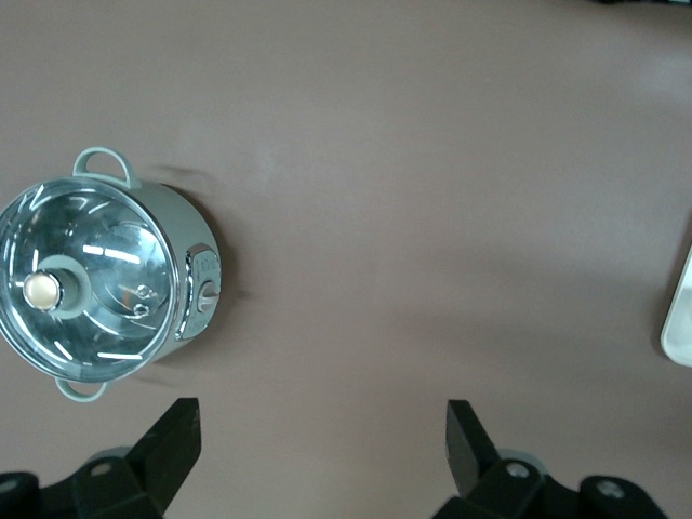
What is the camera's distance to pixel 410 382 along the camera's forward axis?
59.1 cm

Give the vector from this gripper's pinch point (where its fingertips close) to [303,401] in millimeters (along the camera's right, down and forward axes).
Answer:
(-57, 139, 447)

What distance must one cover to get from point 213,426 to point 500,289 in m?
0.465

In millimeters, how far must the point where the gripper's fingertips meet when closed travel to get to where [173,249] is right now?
370

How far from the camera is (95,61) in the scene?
58.4 centimetres

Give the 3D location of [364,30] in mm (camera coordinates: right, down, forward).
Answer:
(20, -305, 544)

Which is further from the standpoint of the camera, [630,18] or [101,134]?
[101,134]

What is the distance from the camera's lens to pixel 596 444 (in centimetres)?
57.5

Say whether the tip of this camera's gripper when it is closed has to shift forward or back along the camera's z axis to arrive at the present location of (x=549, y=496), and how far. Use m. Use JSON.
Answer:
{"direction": "back", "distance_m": 0.065}

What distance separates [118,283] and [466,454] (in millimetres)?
544

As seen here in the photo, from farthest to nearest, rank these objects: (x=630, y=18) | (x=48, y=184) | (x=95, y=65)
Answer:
(x=95, y=65) → (x=630, y=18) → (x=48, y=184)

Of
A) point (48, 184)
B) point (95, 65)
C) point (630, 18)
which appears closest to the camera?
point (48, 184)

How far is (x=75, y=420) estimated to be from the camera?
0.655 meters

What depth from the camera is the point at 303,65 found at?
0.556m

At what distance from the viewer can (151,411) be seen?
2.097 ft

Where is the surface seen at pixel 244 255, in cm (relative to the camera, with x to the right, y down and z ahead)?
(-14.8, -1.2, 59.5)

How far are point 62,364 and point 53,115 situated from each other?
359 mm

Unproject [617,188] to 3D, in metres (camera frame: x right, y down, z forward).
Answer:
(0.345, -0.097, 0.534)

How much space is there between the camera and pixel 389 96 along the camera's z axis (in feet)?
1.803

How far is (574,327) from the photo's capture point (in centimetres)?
56.0

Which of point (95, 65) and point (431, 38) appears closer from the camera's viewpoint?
point (431, 38)

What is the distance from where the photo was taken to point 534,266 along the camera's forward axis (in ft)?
1.823

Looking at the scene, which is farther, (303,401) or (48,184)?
(303,401)

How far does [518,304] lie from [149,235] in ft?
1.623

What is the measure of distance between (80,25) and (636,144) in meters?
0.763

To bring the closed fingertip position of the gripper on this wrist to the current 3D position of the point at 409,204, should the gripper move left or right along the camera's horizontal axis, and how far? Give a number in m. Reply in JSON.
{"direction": "right", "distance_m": 0.091}

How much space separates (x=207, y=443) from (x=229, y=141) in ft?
1.479
